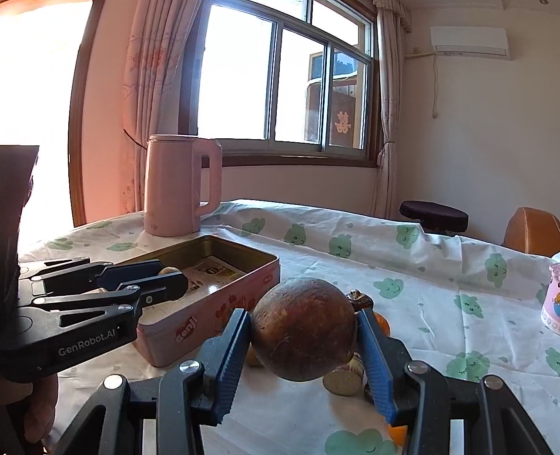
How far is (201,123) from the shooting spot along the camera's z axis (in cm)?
135.0

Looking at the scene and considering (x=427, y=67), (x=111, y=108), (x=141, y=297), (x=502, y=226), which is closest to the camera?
(x=141, y=297)

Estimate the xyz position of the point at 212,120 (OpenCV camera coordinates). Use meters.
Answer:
(-0.388, -0.605, 1.389)

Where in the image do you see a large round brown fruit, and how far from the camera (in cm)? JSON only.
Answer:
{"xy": [303, 329], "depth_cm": 9.8}

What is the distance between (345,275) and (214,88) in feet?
4.468

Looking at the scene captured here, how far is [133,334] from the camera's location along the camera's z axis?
0.113 metres

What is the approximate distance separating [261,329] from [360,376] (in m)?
0.121

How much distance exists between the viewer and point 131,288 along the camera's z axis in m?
0.144

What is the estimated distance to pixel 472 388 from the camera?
55mm

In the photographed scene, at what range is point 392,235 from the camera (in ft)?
1.478

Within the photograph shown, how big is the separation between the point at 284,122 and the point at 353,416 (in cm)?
180.0

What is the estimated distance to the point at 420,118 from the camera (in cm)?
220.4

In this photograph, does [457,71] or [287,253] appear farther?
[457,71]

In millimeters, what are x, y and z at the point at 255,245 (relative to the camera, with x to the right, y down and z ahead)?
(-46, 33, 497)

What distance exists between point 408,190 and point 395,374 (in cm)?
269.4

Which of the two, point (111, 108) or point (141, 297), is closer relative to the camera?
point (141, 297)

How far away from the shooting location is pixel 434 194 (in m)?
2.235

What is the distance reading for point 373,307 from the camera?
0.309 metres
